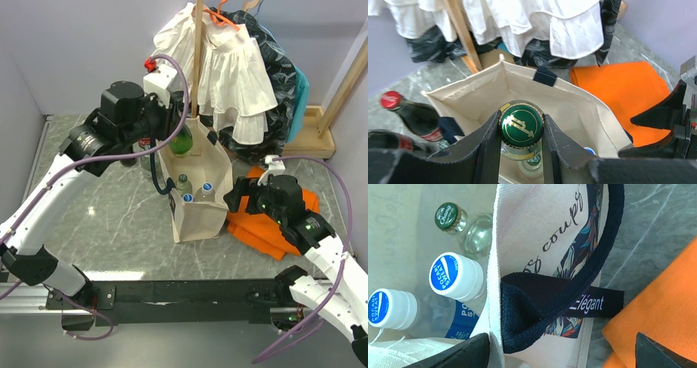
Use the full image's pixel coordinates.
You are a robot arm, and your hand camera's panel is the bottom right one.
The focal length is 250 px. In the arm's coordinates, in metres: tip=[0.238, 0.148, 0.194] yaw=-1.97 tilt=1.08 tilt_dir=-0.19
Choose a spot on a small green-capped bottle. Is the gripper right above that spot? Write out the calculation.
Small green-capped bottle: pixel (450, 216)
Going straight down, the gripper lands at: (561, 339)
Offset right in the image: about -0.120 m
Offset up in the image: about 0.115 m
Image right, in the arm's axes = (cos(yaw), sin(yaw)) = (cos(-1.97), sin(-1.97)) = (-0.389, -0.921)
Image up, in the arm's axes = (-sin(yaw), cos(yaw)) = (0.921, -0.389)
Move = offset right * image right + offset up * image up = -0.120 * (-0.389, -0.921) + 0.115 * (0.921, -0.389) = (0.153, 0.066) m
Target = tip + move = (0.238, 0.148) + (0.153, 0.066) = (0.391, 0.214) m
Length of the move = sqrt(0.153^2 + 0.066^2) = 0.167 m
Lined up (within 0.02 m)? 0.167 >= 0.02, so no
